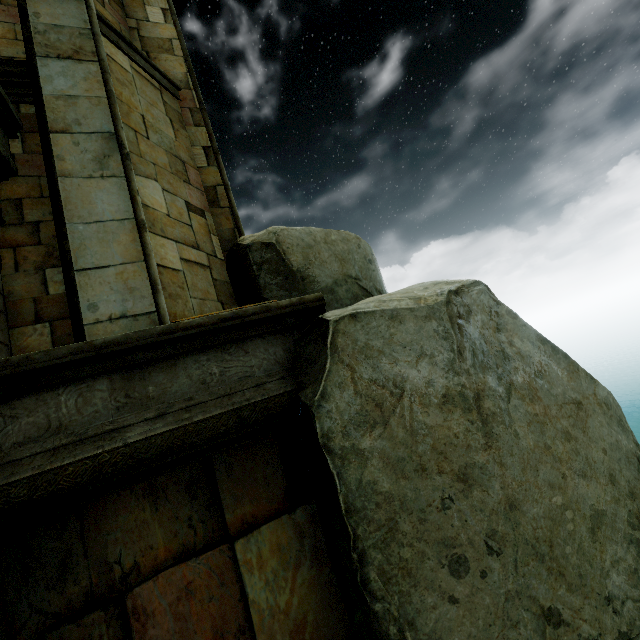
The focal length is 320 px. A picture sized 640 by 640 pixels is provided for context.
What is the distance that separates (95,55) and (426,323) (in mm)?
5159

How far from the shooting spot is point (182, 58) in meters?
6.03

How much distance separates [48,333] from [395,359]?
3585 mm

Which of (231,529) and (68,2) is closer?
(231,529)

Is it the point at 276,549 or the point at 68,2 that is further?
the point at 68,2

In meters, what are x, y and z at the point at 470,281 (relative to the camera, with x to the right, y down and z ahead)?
(1.75, -0.45, 3.72)

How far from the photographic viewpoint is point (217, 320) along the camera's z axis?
10.5 ft

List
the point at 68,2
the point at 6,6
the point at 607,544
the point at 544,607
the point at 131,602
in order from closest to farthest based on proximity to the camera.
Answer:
the point at 131,602 < the point at 544,607 < the point at 607,544 < the point at 68,2 < the point at 6,6

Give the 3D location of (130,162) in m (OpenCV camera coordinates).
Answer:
(-2.17, -1.81, 3.67)

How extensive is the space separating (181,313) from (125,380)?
3.52ft

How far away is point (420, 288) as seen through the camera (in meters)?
4.02

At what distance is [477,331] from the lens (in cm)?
341

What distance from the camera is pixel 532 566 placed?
105 inches

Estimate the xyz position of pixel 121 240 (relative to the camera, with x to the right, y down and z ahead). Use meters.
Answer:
(-2.09, -0.84, 3.38)

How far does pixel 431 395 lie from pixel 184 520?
240cm

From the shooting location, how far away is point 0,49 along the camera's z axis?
4180 mm

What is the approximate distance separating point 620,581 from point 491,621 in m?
1.45

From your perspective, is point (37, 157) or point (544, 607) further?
point (37, 157)

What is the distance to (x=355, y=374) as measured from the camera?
2939 mm

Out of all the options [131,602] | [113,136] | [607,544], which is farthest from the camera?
[113,136]

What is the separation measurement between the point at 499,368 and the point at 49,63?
616cm

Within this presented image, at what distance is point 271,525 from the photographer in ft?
9.46

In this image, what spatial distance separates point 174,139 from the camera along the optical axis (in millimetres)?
5102
